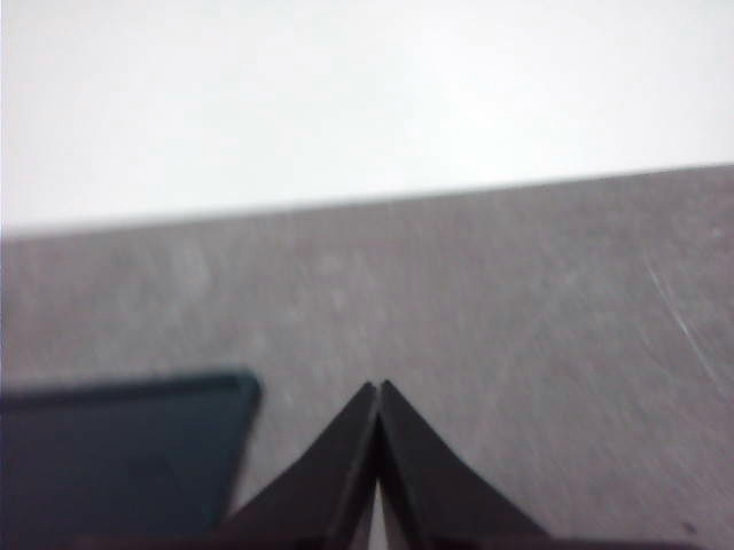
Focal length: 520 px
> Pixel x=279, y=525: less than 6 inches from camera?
Yes.
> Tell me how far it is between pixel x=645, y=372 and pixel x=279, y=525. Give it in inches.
13.4 inches.
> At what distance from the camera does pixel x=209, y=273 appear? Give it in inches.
22.2 inches.
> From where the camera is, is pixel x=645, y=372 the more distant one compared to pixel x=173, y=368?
No.
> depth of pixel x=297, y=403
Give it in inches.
13.9 inches.
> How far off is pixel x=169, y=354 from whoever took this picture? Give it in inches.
16.7 inches.
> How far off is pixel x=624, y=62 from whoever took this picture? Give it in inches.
25.6 inches.
